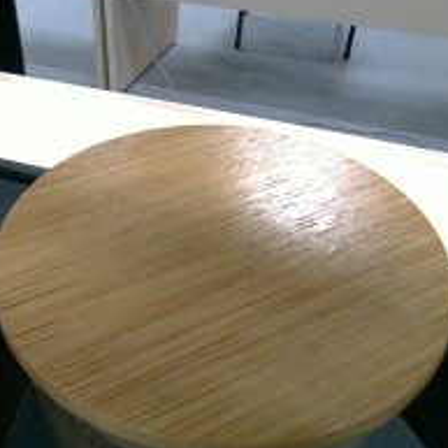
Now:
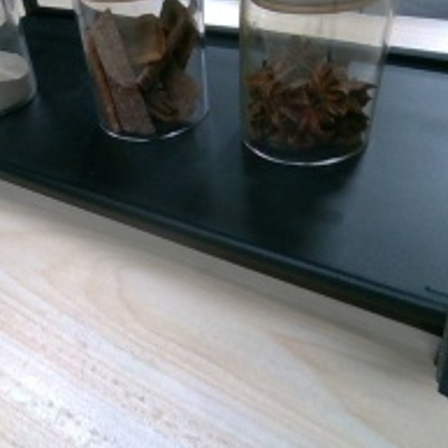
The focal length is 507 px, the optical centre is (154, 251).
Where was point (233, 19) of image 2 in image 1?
[71, 130]
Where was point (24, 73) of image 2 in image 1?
out of view
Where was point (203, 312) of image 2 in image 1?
out of view
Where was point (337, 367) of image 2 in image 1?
out of view
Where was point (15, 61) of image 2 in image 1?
out of view
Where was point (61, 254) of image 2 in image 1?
out of view
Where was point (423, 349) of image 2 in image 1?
out of view
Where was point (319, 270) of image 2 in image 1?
out of view
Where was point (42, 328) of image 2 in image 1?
out of view
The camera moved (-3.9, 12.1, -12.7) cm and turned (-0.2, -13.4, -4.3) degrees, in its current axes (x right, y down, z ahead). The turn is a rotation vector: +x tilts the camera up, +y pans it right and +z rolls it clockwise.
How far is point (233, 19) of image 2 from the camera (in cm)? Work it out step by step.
Same point in image 1: (71, 130)
Lens distortion: small
With the camera's turn undone = (71, 130) rotated by (0.2, 13.4, 4.3) degrees = (200, 128)
Shift in y = 128 − 19 = 109 px
Pixels from centre = 128 − 251 = -123 px
Depth = (focal length × move down − pixels from centre × move ahead) ÷ shift = (507 × 12.1 − (-123) × (-12.7)) ÷ 109 = (6134.7 − 1562.1) ÷ 109 = 4572.6 ÷ 109 = 42.0 cm
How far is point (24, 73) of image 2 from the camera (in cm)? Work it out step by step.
Same point in image 1: out of view, so can't triangulate
Estimated depth ≈ 31.0 cm
